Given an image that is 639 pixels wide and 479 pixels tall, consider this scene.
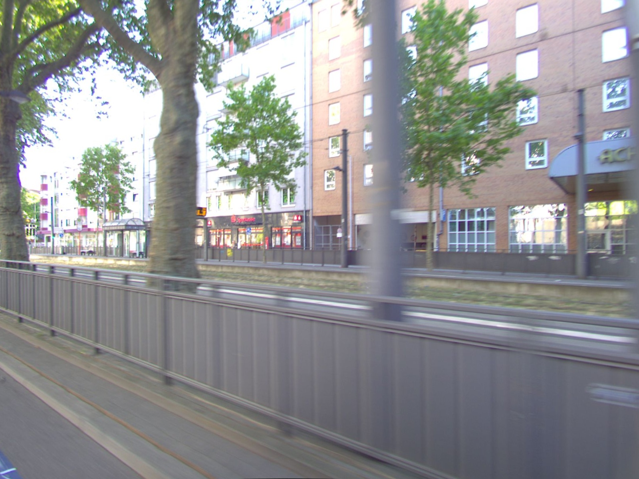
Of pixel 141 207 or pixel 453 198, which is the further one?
pixel 141 207

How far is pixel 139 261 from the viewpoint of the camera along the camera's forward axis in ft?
87.1

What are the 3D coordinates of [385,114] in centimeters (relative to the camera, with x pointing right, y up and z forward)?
(37, 69, 229)

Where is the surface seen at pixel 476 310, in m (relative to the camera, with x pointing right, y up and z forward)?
(3.44, -1.52, 9.07)

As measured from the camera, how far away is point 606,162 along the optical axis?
17461 mm

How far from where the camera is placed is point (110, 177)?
34.5 metres

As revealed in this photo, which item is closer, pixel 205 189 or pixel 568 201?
pixel 568 201

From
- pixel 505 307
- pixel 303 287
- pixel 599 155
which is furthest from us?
pixel 599 155

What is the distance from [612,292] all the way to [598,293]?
0.27m

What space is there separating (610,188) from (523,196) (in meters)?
4.29

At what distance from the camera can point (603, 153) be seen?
1746 centimetres

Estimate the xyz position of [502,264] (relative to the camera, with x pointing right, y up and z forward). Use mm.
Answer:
(6878, -925, 15597)

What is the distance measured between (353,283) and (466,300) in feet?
17.3

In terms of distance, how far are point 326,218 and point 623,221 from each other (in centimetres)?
2146

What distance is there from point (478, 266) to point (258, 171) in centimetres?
1150

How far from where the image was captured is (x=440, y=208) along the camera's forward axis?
28.9m

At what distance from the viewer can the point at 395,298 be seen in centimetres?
1078

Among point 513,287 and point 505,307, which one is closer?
point 505,307

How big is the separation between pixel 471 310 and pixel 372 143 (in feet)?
24.5

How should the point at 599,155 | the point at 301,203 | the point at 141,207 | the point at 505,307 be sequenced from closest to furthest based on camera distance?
the point at 505,307, the point at 599,155, the point at 301,203, the point at 141,207

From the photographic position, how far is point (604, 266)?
45.2 ft

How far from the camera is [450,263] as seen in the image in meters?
16.8

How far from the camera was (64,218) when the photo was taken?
6796 cm
